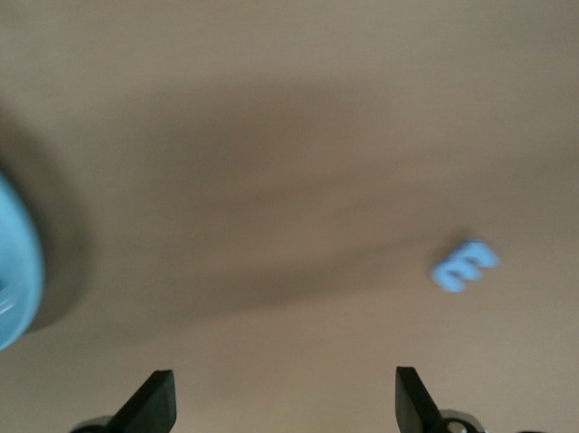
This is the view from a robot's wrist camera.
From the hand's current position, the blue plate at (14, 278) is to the left.
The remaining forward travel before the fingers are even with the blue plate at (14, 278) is 80 millimetres.
